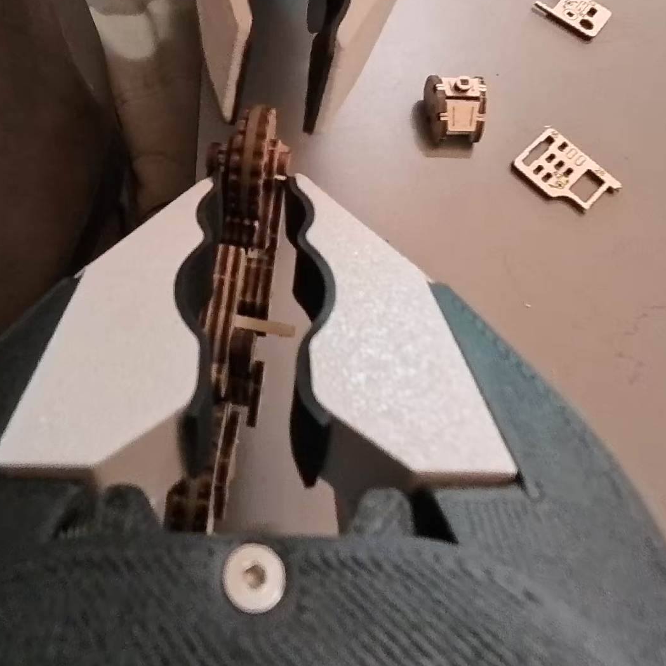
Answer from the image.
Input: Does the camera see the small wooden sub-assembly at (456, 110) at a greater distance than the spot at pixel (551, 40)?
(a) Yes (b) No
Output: b
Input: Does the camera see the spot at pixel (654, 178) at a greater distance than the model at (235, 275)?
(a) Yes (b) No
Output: a
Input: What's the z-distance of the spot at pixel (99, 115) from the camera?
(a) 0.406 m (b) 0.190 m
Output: b
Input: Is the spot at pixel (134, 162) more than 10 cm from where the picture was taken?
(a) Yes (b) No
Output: a
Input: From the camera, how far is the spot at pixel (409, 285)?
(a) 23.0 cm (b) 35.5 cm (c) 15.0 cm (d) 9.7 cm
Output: d
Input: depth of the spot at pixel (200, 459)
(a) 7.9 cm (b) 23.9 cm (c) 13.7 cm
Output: a
